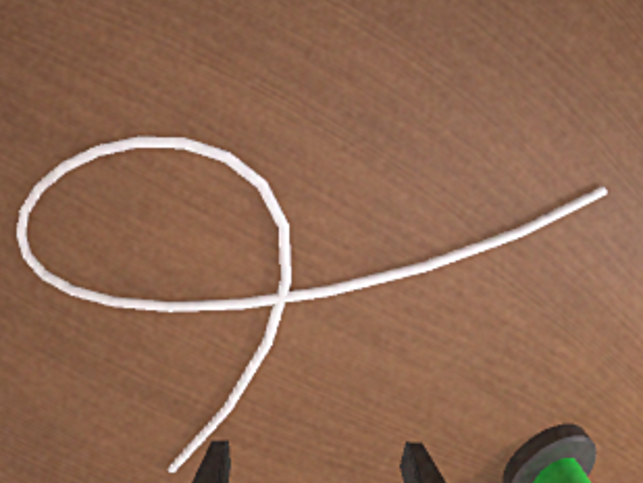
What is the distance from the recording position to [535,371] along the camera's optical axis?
1.004ft

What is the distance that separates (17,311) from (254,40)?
0.227 metres

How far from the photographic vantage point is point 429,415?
308mm

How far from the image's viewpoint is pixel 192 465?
0.304 m

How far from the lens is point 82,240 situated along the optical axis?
24.7cm

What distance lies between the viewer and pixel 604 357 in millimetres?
310

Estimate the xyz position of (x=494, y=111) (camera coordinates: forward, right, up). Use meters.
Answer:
(0.248, 0.101, 0.078)

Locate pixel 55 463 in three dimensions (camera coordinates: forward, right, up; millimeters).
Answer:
(294, -218, -175)

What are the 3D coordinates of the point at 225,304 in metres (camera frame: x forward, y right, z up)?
(0.262, -0.056, -0.037)

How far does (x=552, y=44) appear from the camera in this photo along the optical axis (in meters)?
0.238

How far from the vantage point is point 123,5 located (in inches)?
8.34

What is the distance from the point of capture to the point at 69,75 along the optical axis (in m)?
0.219

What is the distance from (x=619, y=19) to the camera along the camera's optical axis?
235 mm

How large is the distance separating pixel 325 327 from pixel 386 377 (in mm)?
58

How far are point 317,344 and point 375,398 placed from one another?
0.200ft
